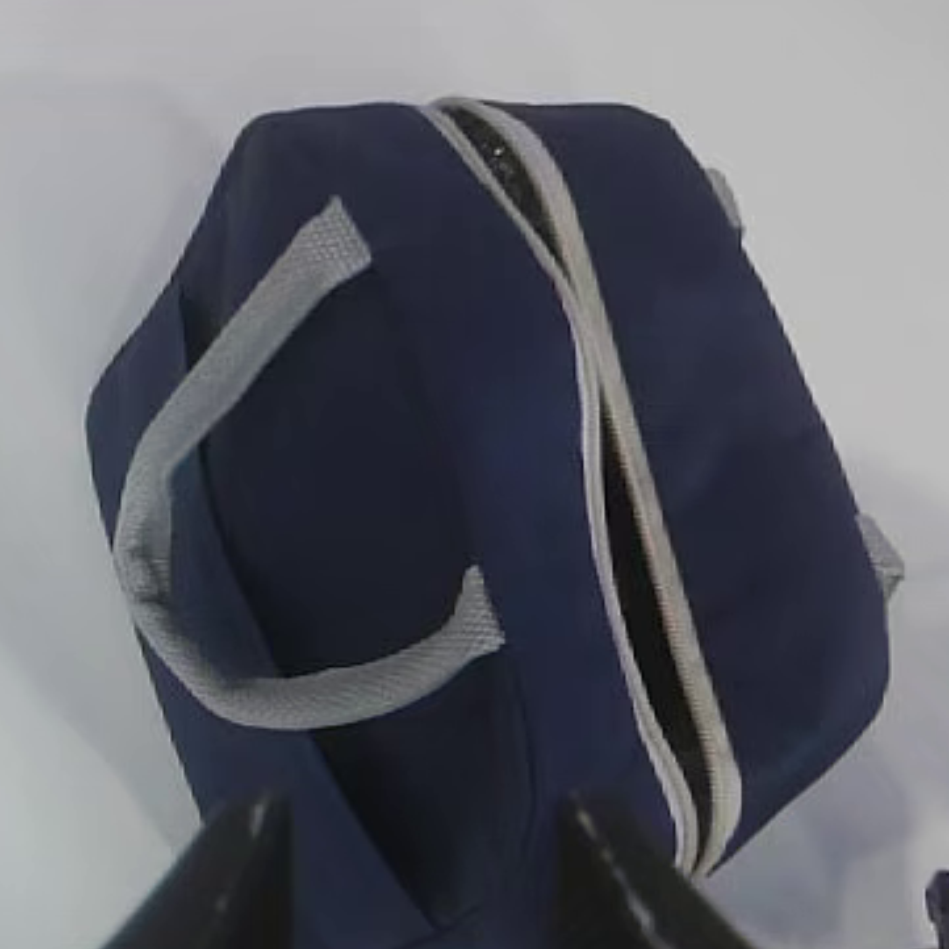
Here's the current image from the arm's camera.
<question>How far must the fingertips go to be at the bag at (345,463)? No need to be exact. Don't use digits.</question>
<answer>twenty-three centimetres</answer>
